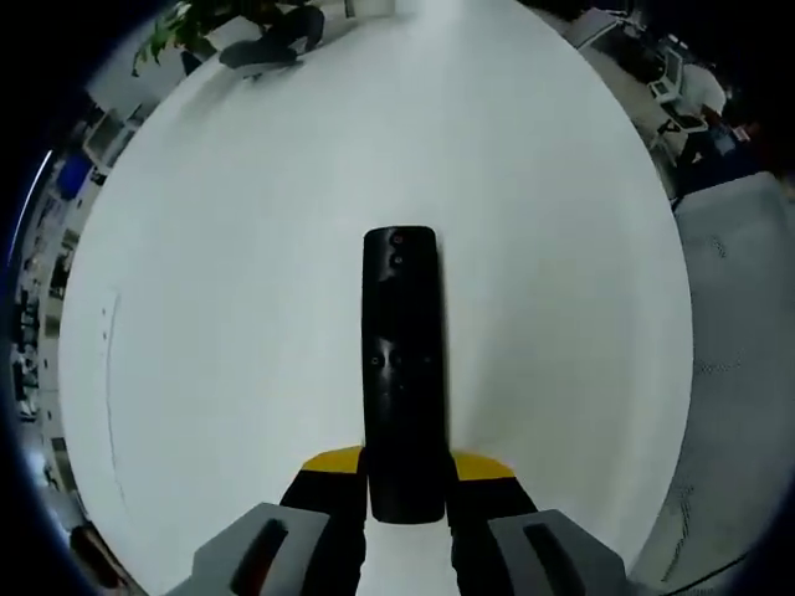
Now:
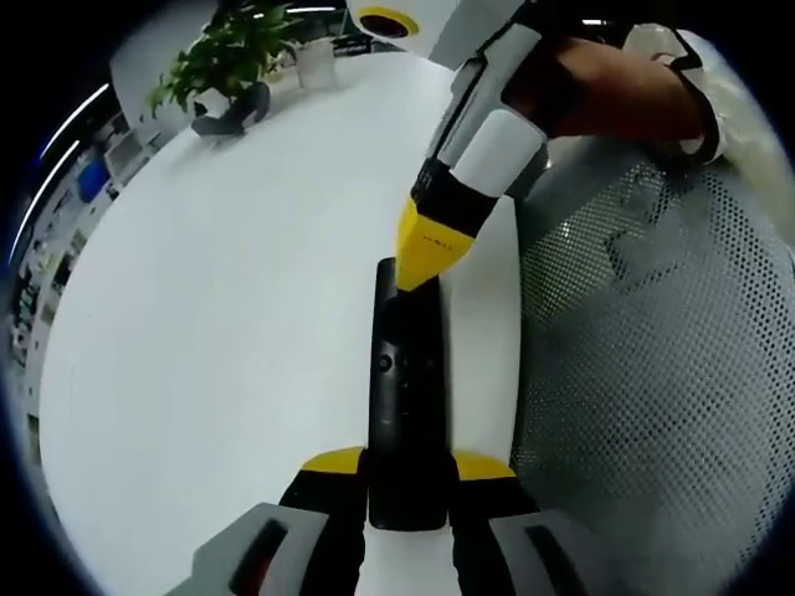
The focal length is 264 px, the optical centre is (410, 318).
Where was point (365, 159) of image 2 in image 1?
[538, 120]
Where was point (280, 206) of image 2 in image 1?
[473, 165]
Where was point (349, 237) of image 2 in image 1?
[588, 231]
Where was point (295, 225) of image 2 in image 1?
[517, 200]
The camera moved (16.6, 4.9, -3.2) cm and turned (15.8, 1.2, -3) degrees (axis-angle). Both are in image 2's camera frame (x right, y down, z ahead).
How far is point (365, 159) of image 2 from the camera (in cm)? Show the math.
Match in image 1: (538, 120)
Lens distortion: too large to triangulate
Estimated depth ≈ 23.9 cm
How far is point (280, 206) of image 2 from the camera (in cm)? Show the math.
Match in image 1: (473, 165)
Lens distortion: too large to triangulate
Estimated depth ≈ 20.8 cm
